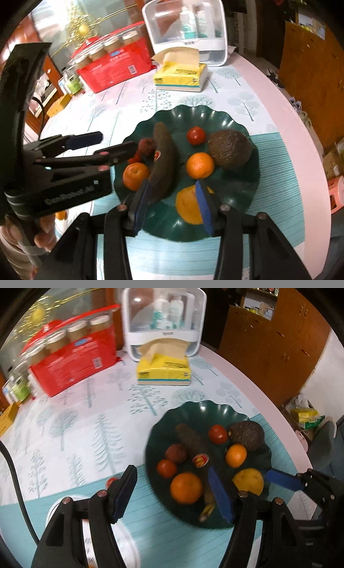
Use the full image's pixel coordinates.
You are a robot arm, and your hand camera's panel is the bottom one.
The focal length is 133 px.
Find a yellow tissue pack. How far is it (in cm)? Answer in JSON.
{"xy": [163, 367], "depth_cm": 28.3}
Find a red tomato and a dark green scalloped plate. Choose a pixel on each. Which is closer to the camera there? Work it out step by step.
Red tomato: at (217, 434), depth ≈ 22.5 cm
Dark green scalloped plate: at (206, 410), depth ≈ 26.2 cm
Compare the depths: 22.5 < 26.2
Closer to the camera: red tomato
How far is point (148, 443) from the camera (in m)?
0.21
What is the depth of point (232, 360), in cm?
156.9
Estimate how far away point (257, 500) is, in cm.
6.7
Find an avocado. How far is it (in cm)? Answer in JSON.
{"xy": [247, 434], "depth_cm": 19.6}
